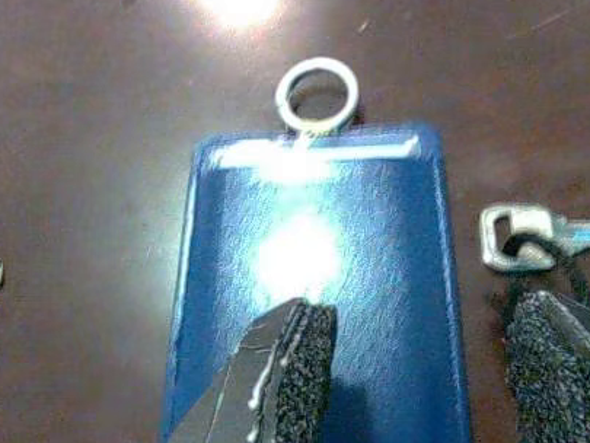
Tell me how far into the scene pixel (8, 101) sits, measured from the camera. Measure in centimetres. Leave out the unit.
19.5
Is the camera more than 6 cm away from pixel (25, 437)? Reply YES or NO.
YES
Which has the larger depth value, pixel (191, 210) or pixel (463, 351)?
pixel (191, 210)
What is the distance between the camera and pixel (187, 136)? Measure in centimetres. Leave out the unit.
17.7
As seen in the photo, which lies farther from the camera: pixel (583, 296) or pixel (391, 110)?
pixel (391, 110)
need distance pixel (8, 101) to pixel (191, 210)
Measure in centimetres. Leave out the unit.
7.9
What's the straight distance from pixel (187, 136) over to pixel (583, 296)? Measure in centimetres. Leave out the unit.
11.5
